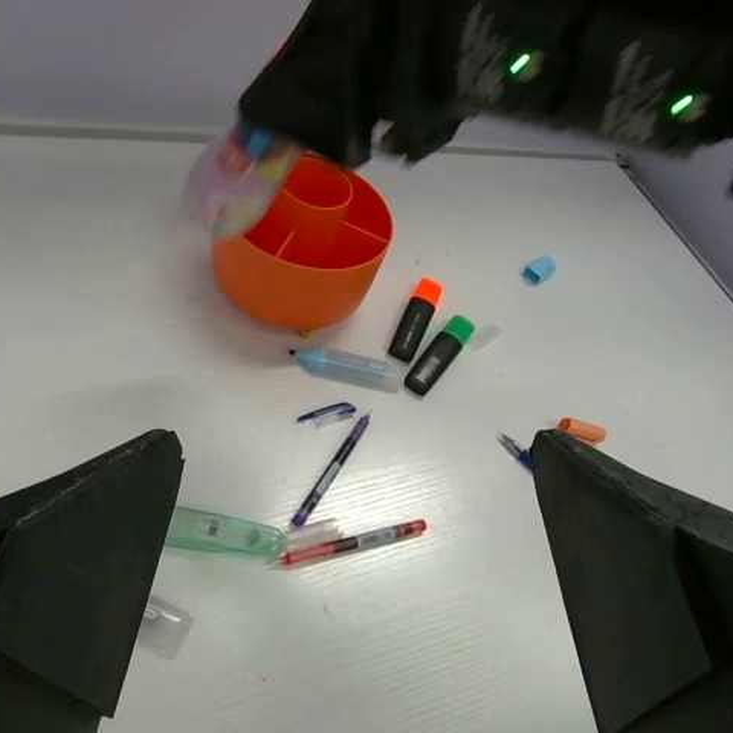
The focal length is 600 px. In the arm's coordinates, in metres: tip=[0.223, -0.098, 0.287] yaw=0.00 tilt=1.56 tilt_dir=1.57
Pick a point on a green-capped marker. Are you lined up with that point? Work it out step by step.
Green-capped marker: at (449, 342)
Going straight down, the gripper lands at: (230, 677)
Gap right in the image ~ 0.161 m
Gap up in the image ~ 0.295 m
Image right, in the arm's axes = (cos(yaw), sin(yaw)) = (cos(0.00), sin(0.00)) = (1.000, 0.000)
Image up, in the arm's axes = (-sin(yaw), cos(yaw)) = (0.000, 1.000)
Move = gap right * image right + gap up * image up = 0.161 * (1.000, 0.000) + 0.295 * (0.000, 1.000) = (0.161, 0.295) m
Goal = tip + move = (0.223, -0.098) + (0.161, 0.295) = (0.384, 0.197) m
Distance to move = sqrt(0.161**2 + 0.295**2) = 0.336 m
Lined up (within 0.02 m)? 0.336 >= 0.02, so no
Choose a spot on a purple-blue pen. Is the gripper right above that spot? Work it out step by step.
Purple-blue pen: at (347, 446)
Going straight down, the gripper lands at: (230, 677)
Gap right in the image ~ 0.067 m
Gap up in the image ~ 0.171 m
Image right, in the arm's axes = (cos(yaw), sin(yaw)) = (cos(0.00), sin(0.00)) = (1.000, 0.000)
Image up, in the arm's axes = (-sin(yaw), cos(yaw)) = (0.000, 1.000)
Move = gap right * image right + gap up * image up = 0.067 * (1.000, 0.000) + 0.171 * (0.000, 1.000) = (0.067, 0.171) m
Goal = tip + move = (0.223, -0.098) + (0.067, 0.171) = (0.290, 0.073) m
Distance to move = sqrt(0.067**2 + 0.171**2) = 0.184 m
Lined up (within 0.02 m)? 0.184 >= 0.02, so no
